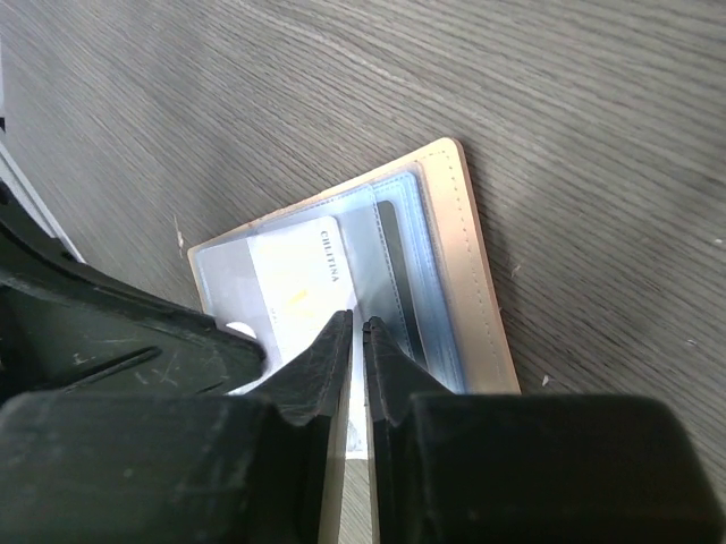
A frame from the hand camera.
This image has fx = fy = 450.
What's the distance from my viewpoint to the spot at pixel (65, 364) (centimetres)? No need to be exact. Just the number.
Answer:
15
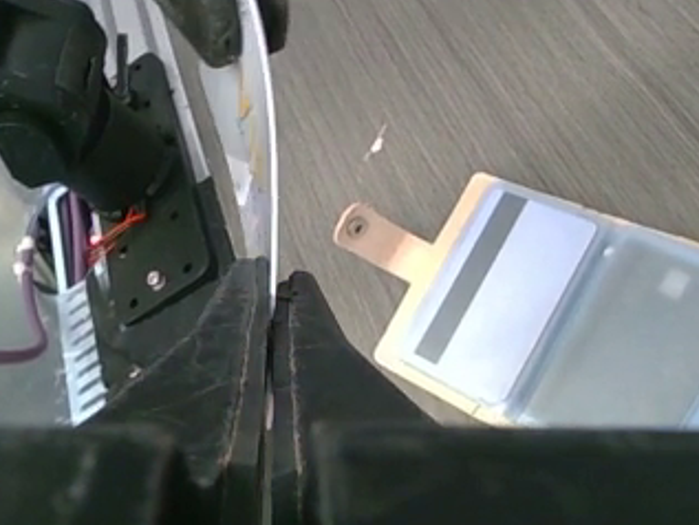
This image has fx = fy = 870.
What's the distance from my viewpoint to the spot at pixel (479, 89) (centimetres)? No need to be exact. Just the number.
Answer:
44
